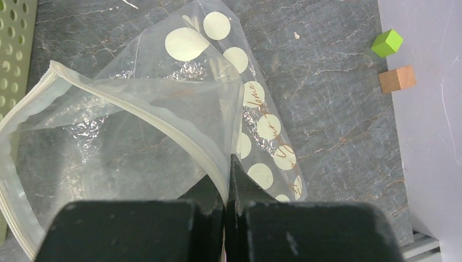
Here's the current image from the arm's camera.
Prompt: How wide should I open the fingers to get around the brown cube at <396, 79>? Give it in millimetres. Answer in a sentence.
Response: The real-world width of the brown cube at <396, 79> is close to 29 millimetres.

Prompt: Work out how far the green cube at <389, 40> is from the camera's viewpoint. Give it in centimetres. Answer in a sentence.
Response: The estimated depth of the green cube at <389, 40> from the camera is 32.6 centimetres.

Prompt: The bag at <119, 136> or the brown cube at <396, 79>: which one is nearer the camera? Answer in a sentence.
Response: Between the bag at <119, 136> and the brown cube at <396, 79>, the one closer to the camera is the bag.

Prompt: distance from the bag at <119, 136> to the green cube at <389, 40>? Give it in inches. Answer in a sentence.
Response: The real-world distance between the bag at <119, 136> and the green cube at <389, 40> is approximately 14.7 inches.

